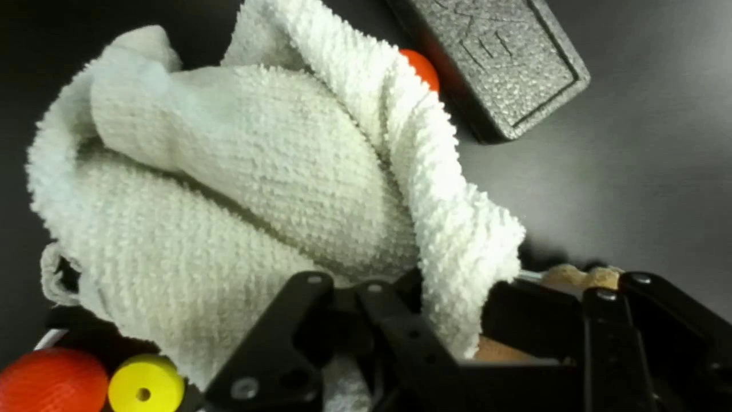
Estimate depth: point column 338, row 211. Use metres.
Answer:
about 0.144 m
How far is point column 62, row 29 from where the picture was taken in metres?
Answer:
about 0.211 m
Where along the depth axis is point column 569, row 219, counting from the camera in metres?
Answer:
about 0.248 m
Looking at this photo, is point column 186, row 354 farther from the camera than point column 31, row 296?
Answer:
nope
